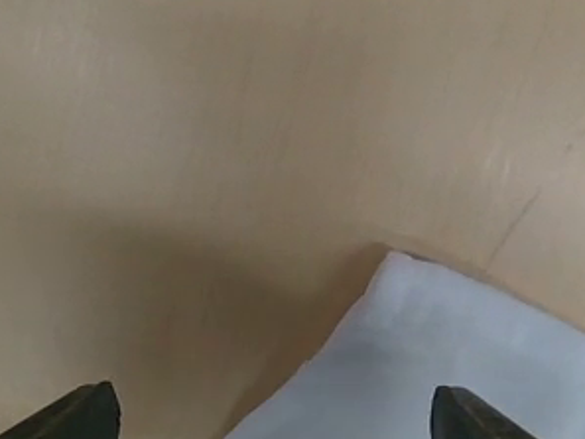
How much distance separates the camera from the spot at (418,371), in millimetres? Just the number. 167
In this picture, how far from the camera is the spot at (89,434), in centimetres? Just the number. 12.7
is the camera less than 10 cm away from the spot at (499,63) No.
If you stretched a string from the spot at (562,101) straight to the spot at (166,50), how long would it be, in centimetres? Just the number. 8.1
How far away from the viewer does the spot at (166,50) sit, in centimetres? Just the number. 15.6
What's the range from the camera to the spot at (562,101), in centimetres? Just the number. 16.2
